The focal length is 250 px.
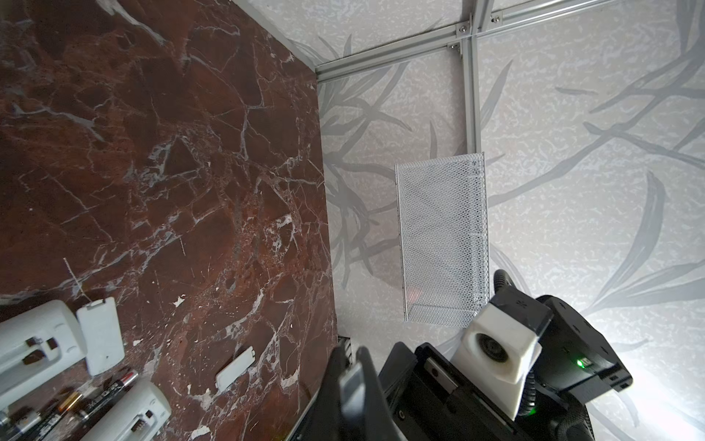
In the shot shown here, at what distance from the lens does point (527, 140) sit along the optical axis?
55.3 cm

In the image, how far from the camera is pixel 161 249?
273 millimetres

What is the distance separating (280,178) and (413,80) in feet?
1.345

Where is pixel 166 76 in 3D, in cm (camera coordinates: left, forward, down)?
(21.3, 28.6, -15.4)

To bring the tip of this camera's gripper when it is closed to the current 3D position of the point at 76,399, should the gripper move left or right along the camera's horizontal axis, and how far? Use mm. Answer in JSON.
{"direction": "left", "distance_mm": 228}

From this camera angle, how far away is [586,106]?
1.677 feet

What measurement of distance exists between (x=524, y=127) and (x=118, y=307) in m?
0.738

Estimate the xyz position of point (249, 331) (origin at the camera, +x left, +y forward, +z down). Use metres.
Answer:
(0.159, 0.388, 0.164)

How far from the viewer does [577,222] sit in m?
0.537

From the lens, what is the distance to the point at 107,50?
9.30 inches

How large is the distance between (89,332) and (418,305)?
58.7cm

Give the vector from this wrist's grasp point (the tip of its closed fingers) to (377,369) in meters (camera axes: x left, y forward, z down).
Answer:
(-0.081, 0.652, 0.370)

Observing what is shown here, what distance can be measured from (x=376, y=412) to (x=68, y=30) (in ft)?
1.151

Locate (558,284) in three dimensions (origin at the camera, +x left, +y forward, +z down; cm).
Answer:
(-47.0, 56.0, 13.7)

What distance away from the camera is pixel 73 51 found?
21.4 centimetres

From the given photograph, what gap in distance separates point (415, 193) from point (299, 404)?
1.658 ft

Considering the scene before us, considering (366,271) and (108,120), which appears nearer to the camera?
(108,120)

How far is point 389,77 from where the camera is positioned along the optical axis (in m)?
0.639

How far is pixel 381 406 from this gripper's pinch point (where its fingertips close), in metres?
0.030

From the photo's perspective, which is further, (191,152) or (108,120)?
(191,152)

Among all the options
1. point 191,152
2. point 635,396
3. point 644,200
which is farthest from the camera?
point 635,396

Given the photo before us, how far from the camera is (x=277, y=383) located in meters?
0.443

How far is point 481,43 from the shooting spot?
21.94 inches

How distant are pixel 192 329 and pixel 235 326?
71 mm

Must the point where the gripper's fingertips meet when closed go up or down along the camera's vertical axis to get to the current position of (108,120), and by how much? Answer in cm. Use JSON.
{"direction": "up", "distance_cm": 13.9}

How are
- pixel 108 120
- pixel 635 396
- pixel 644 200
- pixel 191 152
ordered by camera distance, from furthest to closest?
pixel 635 396
pixel 644 200
pixel 191 152
pixel 108 120

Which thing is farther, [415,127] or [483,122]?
[415,127]
